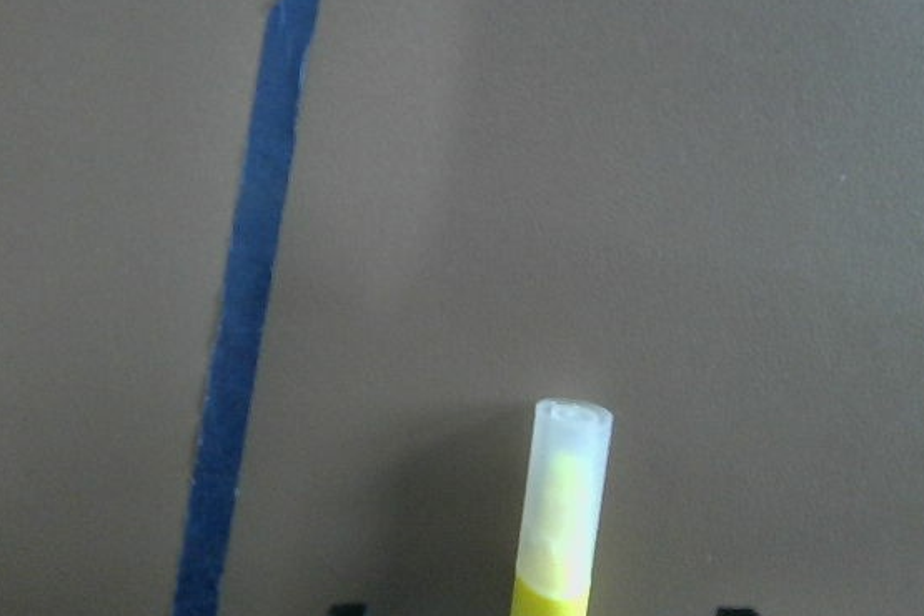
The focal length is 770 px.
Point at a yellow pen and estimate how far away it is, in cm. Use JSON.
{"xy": [563, 520], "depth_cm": 15.7}
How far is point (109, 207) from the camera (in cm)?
16.0
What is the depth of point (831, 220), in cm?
15.8
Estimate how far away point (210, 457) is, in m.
0.165
